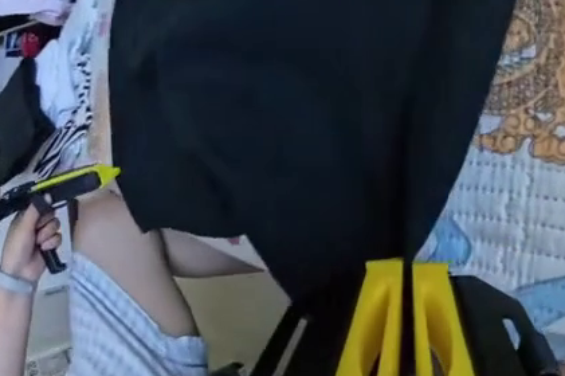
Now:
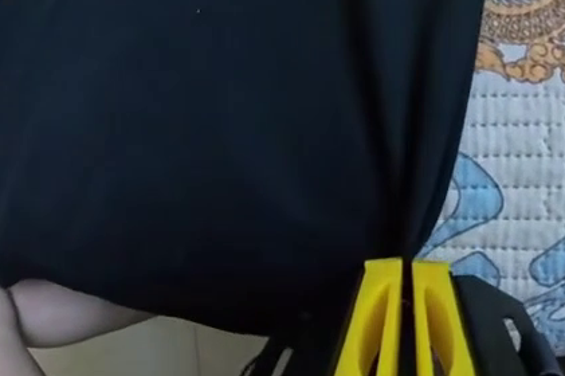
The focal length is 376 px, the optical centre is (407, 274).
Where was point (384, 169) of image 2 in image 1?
[391, 214]
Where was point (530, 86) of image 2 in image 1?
[499, 156]
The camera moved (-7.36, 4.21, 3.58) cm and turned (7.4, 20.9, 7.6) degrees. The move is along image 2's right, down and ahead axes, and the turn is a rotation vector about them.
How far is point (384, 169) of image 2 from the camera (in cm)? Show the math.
Match in image 1: (391, 214)
Lens distortion: small
Corrected for the turn = (391, 214) rotated by (-7.4, -20.9, -7.6) degrees = (241, 273)
Parallax in x = 241 - 384 = -143 px
Pixels from centre = 241 - 407 = -166 px
Depth = (focal length * move right - pixels from centre * move ahead) / parallax = (376 * (-7.36) - (-166) * 3.58) / (-143) = (-2767.36 - (-594.28)) / (-143) = -2173.08 / (-143) = 15.2 cm
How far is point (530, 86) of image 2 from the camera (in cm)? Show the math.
Match in image 1: (499, 156)
Lens distortion: too large to triangulate
Estimated depth ≈ 13.3 cm
